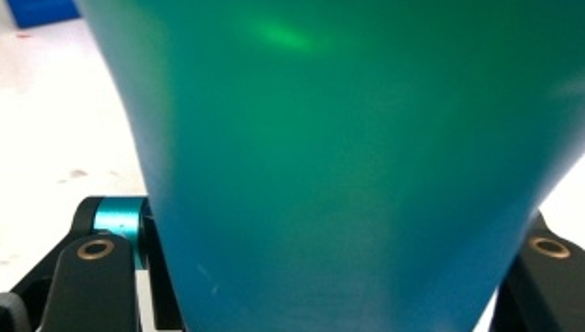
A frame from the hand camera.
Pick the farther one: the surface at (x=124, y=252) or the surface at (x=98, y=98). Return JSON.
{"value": "surface at (x=98, y=98)"}
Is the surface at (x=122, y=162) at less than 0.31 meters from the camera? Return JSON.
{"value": true}
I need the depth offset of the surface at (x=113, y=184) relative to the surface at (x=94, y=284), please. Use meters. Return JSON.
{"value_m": 0.162}
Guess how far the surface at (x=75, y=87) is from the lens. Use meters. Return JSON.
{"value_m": 0.285}
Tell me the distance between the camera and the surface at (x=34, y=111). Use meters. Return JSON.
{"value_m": 0.262}
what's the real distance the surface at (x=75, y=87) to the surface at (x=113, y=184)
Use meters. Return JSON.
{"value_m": 0.108}
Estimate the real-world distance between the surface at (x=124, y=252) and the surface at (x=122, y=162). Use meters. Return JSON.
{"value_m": 0.182}
